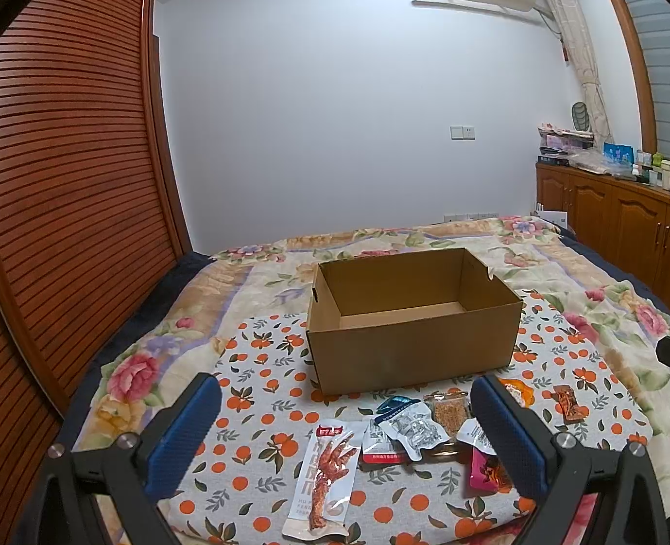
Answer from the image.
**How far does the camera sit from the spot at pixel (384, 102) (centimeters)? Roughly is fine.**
approximately 167 cm

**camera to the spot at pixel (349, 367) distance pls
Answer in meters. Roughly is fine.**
approximately 0.40 m

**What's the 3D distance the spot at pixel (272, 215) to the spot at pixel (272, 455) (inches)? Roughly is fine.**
approximately 71 in

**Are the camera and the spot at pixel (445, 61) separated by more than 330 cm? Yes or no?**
no

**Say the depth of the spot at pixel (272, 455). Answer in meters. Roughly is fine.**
approximately 0.33 m

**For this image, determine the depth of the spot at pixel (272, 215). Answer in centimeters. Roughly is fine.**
approximately 198 cm

